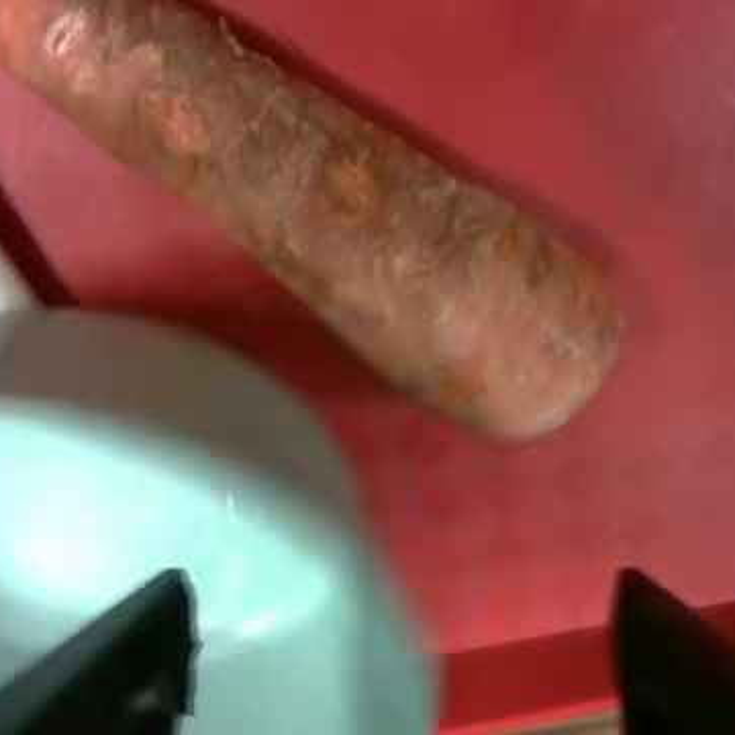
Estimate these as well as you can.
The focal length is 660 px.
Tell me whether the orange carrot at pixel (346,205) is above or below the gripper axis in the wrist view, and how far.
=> 5.1 centimetres up
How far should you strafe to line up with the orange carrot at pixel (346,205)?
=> 0.8 centimetres left
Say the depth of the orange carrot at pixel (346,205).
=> about 9.8 centimetres
